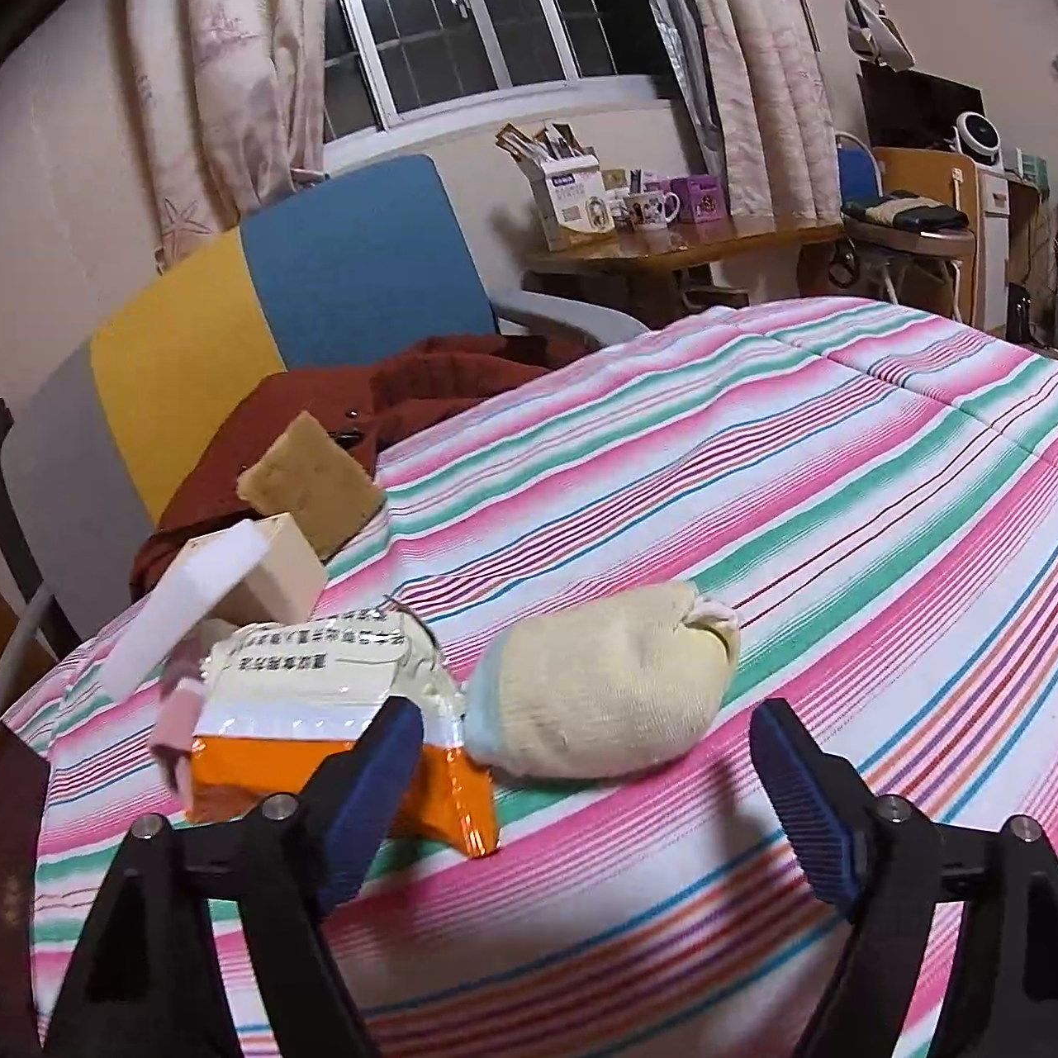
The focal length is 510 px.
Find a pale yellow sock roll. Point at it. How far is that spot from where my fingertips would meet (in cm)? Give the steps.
Where the fingertips would meet: pixel (589, 702), depth: about 12.9 cm
Pale yellow sock roll: pixel (603, 685), depth: about 12.4 cm
Forward = object depth - fingertip depth = 12.4 - 12.9 = -0.5 cm
Right of the fingertips: about 0.3 cm
Down from the fingertips: about -0.6 cm
Total distance = sqrt(forward^2 + right^2 + down^2) = sqrt((-0.5)^2 + 0.3^2 + (-0.6)^2) = 0.8 cm
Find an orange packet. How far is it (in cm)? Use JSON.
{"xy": [339, 727], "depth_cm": 12.7}
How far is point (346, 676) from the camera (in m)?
0.135
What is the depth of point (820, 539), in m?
0.192
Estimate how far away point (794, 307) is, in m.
0.413
